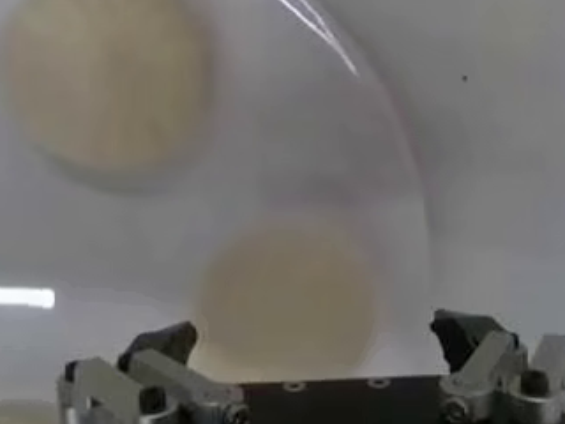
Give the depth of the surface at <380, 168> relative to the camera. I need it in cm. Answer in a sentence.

The z-distance from the camera to the surface at <380, 168> is 28.4 cm.

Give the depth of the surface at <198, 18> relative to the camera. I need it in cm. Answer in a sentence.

The z-distance from the camera to the surface at <198, 18> is 25.5 cm.

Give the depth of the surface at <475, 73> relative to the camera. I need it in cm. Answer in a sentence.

The z-distance from the camera to the surface at <475, 73> is 30.4 cm.

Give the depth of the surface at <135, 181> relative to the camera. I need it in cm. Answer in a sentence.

The z-distance from the camera to the surface at <135, 181> is 25.7 cm.

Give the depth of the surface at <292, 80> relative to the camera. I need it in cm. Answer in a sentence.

The z-distance from the camera to the surface at <292, 80> is 27.0 cm.

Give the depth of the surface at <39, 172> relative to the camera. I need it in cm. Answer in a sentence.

The z-distance from the camera to the surface at <39, 172> is 24.8 cm.

